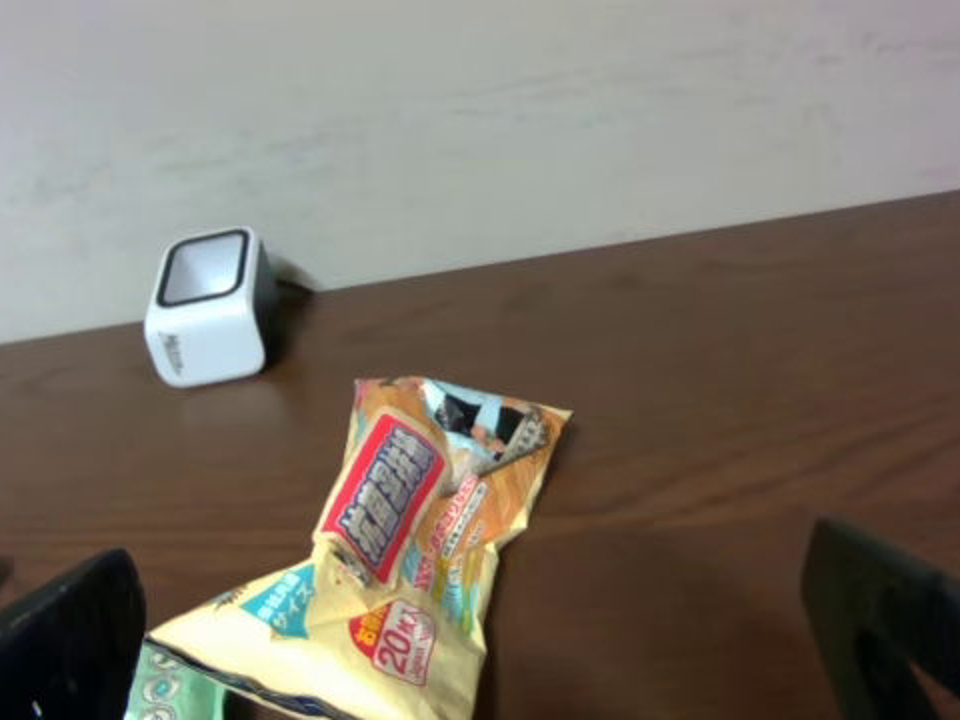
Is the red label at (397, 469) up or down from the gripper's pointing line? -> For pointing at the red label at (397, 469), the required vertical shift in gripper coordinates is down.
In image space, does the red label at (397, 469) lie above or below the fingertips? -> The red label at (397, 469) appears above the fingertips in the frame.
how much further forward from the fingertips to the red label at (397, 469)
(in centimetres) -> 18.4 cm.
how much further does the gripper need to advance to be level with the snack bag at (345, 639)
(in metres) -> Estimated 0.098 m.
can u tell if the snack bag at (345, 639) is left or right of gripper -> Left, I think.
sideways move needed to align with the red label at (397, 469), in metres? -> Best guess: 0.029 m left.
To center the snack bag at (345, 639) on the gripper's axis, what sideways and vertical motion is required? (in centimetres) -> Move the gripper 4.1 cm left and 11.8 cm down.
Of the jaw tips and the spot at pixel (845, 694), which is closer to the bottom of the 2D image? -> The spot at pixel (845, 694) is nearer the bottom of the 2D image than the jaw tips.
